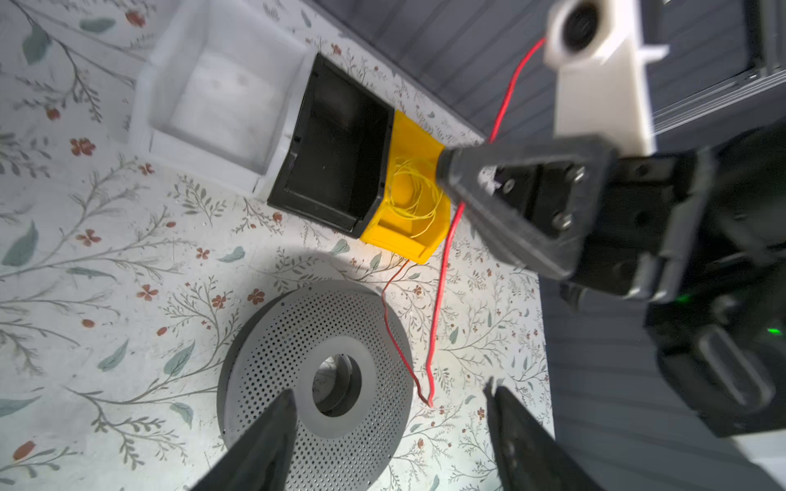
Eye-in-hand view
Question: With the camera held level facing north, which way from centre lies the white bin at pixel [225, 74], west or east?
(a) west (b) east
Answer: a

Question: Compared with the spot now at the image centre, does the white bin at pixel [225, 74] slip out of the picture earlier or later when the camera turns left?
(a) later (b) earlier
Answer: a

Question: Would you agree or disagree with calling it a mistake to say the grey perforated spool is left of the gripper from the camera's view?
(a) agree (b) disagree
Answer: b

